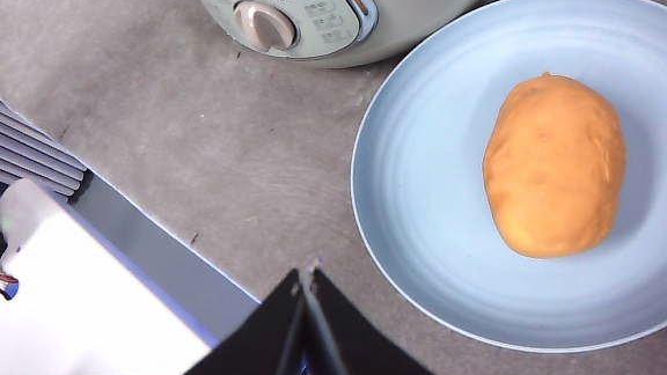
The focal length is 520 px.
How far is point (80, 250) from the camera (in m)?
0.444
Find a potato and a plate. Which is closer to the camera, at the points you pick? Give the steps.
Potato: at (555, 156), depth ≈ 23.2 cm
Plate: at (429, 232), depth ≈ 30.3 cm
Compare the depths: 23.2 < 30.3
Closer to the camera: potato
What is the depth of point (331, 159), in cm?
35.8
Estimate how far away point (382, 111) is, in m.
0.331
